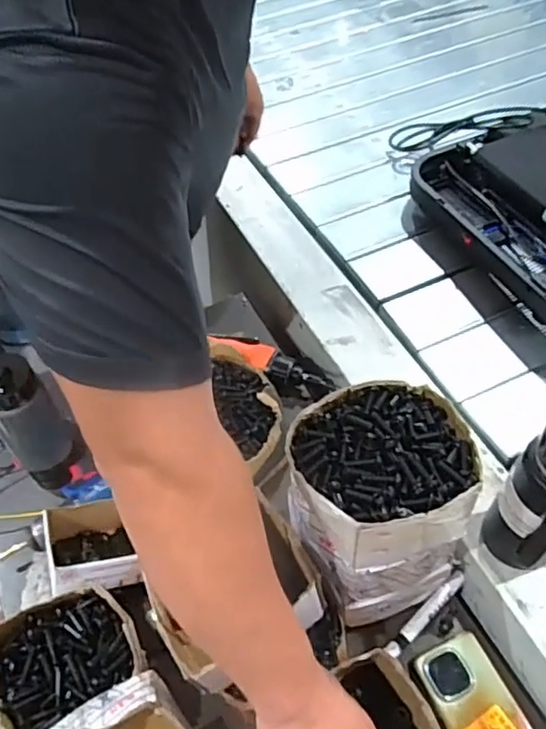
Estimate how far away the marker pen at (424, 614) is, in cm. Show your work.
Opposite edges: (463, 573), (389, 655)
Real size across the view: about 12.5 cm
Size in the image = sqrt((463 - 389)^2 + (655 - 573)^2) = 110 px
Focal length: about 600 px
Distance from the camera = focal length * real size / size in the image = 600 * 12.5 / 110 = 68.2 cm
